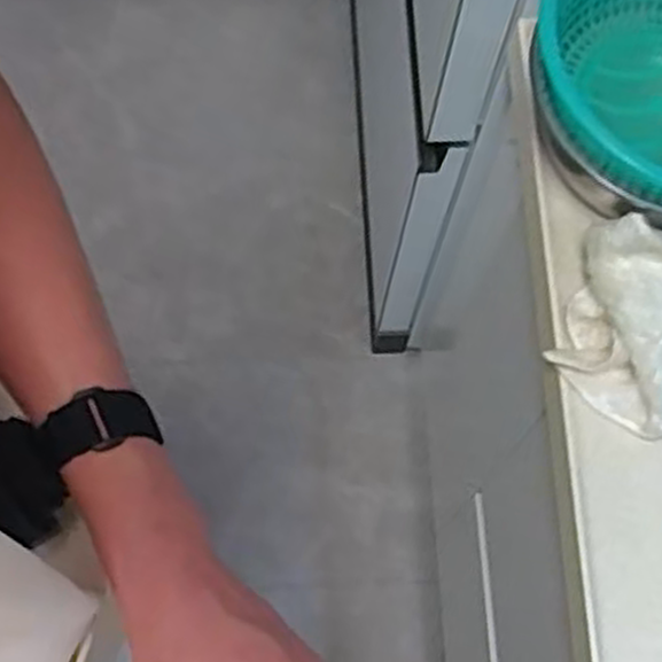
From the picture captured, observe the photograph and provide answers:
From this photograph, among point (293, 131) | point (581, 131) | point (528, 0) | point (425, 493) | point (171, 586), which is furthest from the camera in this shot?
point (293, 131)

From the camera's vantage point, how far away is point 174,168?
1.779 metres

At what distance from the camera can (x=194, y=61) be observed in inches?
72.03

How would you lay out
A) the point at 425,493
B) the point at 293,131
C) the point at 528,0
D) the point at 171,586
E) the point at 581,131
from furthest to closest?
the point at 293,131, the point at 425,493, the point at 528,0, the point at 581,131, the point at 171,586

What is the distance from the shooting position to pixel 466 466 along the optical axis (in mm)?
1513

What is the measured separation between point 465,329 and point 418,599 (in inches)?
18.57

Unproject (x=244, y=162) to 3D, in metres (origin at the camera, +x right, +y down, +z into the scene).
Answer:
(-0.162, -0.306, 1.766)

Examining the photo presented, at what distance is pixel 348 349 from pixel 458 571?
1.431ft

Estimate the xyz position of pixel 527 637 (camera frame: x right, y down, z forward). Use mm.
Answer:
(315, 491, 1418)

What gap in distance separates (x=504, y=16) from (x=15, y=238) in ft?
2.050

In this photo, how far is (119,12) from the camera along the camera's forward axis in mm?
1851

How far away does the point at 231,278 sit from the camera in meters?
1.719

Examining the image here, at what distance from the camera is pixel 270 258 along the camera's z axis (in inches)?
67.92

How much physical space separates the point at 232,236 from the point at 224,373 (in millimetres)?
295

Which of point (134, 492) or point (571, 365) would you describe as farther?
point (571, 365)

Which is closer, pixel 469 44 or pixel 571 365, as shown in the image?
pixel 571 365

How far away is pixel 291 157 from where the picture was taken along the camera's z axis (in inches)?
69.10

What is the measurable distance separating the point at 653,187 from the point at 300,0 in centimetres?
131.9

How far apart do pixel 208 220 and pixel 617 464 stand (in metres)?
1.161

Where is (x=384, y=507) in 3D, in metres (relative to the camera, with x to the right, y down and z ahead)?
(0.092, 0.304, 1.542)

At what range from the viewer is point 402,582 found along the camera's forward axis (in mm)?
1488

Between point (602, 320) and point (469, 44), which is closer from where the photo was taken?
point (602, 320)

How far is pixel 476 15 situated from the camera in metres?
0.907
